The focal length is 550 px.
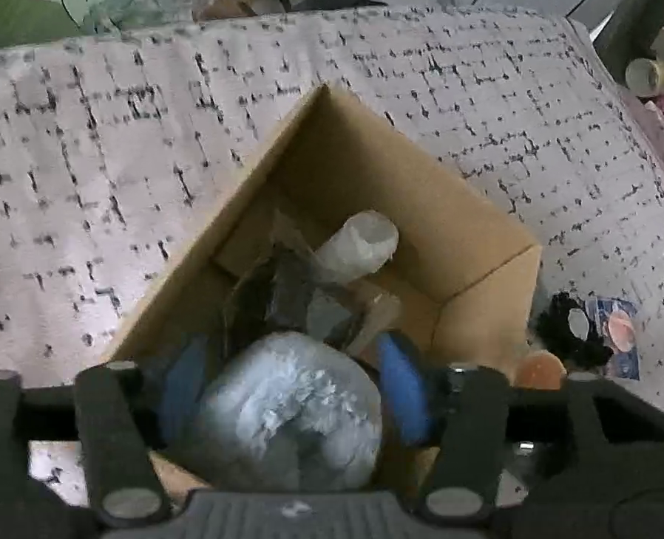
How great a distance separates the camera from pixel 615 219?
19.41 inches

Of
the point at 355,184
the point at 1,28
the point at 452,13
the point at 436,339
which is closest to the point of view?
the point at 355,184

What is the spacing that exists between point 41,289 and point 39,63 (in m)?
0.145

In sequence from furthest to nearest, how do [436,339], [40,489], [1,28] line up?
1. [1,28]
2. [436,339]
3. [40,489]

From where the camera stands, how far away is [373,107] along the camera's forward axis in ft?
1.301

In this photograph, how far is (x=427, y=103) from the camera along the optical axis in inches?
17.06

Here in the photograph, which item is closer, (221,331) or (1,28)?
(221,331)

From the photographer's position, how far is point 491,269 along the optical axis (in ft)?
1.042

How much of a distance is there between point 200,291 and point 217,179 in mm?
76

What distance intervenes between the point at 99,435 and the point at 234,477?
13.7 centimetres

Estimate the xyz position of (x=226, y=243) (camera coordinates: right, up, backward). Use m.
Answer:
(-0.059, 0.014, -0.306)

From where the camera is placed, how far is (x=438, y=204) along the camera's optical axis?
30.2 centimetres

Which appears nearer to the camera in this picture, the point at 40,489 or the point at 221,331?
the point at 40,489

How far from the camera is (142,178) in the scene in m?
0.302

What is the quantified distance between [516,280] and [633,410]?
0.698 ft

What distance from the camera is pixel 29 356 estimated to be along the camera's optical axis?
0.785 ft

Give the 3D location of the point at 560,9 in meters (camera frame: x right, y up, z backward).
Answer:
(0.548, 0.590, -1.106)

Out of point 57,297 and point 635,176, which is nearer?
point 57,297

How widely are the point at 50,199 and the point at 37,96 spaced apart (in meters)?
0.068

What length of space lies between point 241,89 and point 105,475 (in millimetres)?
326

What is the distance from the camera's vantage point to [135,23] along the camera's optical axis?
33.89 inches

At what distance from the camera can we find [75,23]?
81.6cm

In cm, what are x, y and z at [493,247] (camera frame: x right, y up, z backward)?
(9.3, 1.1, -30.7)
